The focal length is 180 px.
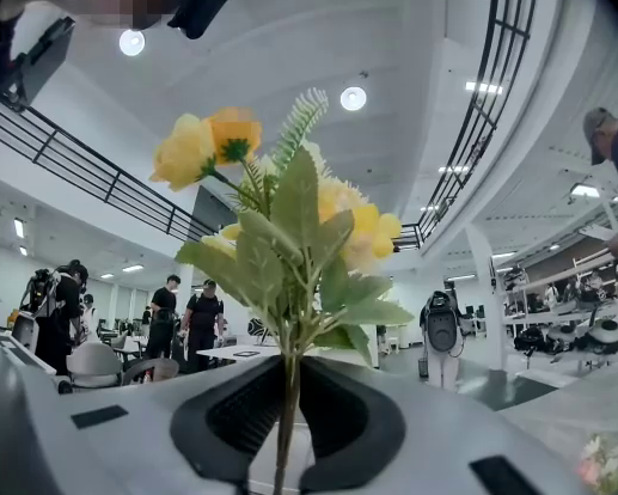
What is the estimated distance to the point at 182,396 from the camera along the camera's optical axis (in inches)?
1.72

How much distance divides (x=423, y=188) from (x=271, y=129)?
166.07 inches

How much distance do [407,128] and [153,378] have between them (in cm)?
557.4

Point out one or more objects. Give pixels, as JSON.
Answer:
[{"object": "yellow flowers", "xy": [271, 211]}]

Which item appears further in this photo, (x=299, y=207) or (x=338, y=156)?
(x=338, y=156)

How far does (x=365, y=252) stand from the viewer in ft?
0.34

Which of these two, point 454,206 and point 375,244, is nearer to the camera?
point 375,244

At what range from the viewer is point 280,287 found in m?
0.09

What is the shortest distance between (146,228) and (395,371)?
5217 mm

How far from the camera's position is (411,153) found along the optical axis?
401.0 centimetres

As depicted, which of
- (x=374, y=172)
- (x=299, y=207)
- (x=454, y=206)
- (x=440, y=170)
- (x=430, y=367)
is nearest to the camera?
(x=299, y=207)

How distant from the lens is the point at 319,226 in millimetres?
97

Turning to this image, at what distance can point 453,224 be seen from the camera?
264.8cm

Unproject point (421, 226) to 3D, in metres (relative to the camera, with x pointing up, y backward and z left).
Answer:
(0.584, -4.394, -2.952)

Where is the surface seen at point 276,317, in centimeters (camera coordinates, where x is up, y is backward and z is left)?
(-3.8, -9.3, 1.7)

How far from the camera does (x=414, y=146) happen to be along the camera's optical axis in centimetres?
380.8

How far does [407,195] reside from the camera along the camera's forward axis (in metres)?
5.18

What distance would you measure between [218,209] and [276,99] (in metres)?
3.19
